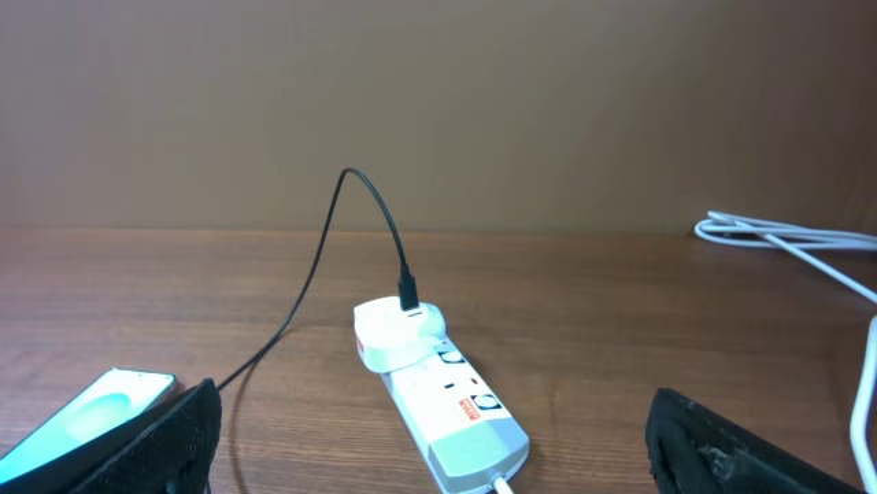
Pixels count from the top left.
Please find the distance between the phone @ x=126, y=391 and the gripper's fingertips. About 0.363 m
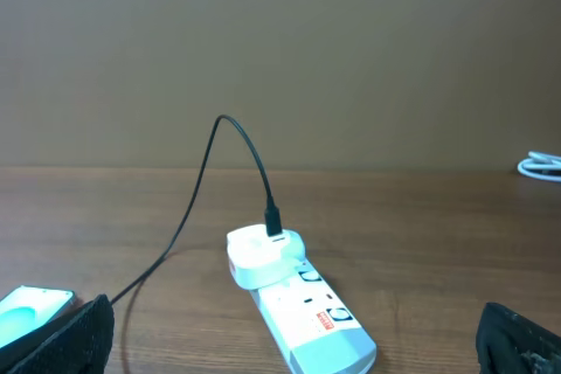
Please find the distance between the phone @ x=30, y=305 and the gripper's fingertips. About 0.365 m
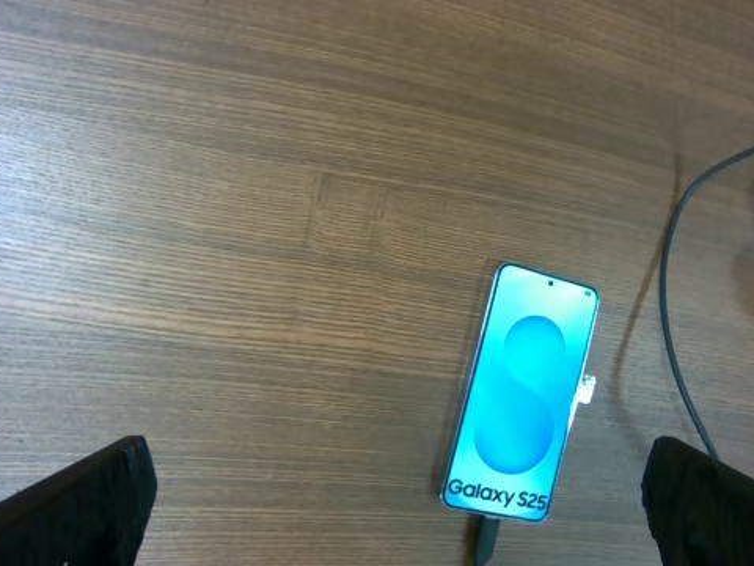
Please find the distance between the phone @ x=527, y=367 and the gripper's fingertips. About 0.220 m
